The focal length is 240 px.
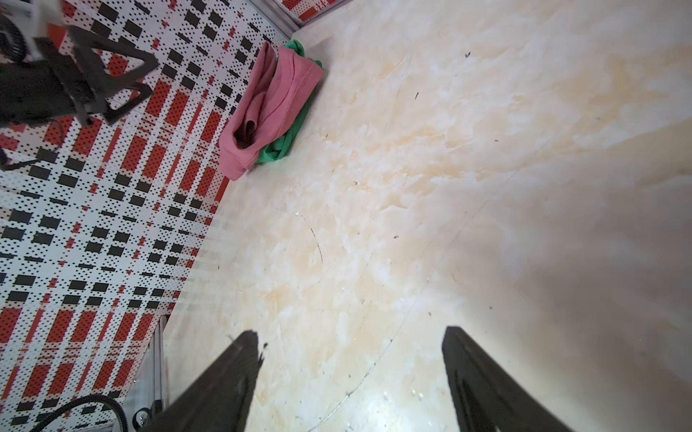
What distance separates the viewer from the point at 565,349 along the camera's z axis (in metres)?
0.11

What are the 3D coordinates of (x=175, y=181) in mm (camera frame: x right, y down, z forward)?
(-398, -63, 550)

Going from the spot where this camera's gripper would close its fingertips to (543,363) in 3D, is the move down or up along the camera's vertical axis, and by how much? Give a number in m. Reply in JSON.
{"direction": "down", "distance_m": 0.018}

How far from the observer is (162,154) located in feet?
1.72

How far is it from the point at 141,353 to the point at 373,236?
0.72 metres

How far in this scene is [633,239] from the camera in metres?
0.11

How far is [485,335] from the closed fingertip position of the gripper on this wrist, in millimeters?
87

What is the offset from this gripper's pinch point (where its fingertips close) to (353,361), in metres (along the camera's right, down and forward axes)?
(0.003, 0.059, 0.094)

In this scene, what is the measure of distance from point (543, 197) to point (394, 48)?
8.75 inches

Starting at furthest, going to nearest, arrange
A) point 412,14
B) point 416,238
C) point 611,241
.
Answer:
point 412,14 → point 416,238 → point 611,241

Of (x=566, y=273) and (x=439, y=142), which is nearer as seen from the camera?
(x=566, y=273)

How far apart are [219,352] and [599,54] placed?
1.548 ft

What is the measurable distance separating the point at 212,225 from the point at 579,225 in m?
0.59

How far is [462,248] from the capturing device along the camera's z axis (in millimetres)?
157

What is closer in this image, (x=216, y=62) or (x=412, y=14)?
(x=412, y=14)

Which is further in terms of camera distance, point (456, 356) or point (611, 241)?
point (611, 241)

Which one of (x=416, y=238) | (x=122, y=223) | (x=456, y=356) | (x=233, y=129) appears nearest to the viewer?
(x=456, y=356)

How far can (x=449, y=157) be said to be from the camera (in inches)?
7.21

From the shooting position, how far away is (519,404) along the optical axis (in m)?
0.06

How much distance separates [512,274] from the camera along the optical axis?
0.14 m

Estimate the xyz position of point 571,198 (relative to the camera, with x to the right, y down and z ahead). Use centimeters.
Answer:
(11.6, -0.6, 12.7)

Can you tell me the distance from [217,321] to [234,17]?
0.59m

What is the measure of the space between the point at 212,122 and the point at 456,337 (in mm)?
644

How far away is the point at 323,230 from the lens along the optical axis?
0.857 feet

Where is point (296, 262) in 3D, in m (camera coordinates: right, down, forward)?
(-0.062, 0.056, 0.279)

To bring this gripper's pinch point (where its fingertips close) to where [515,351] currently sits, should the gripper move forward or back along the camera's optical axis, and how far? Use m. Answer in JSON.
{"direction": "forward", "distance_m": 0.029}

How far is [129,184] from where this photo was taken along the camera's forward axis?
0.50m
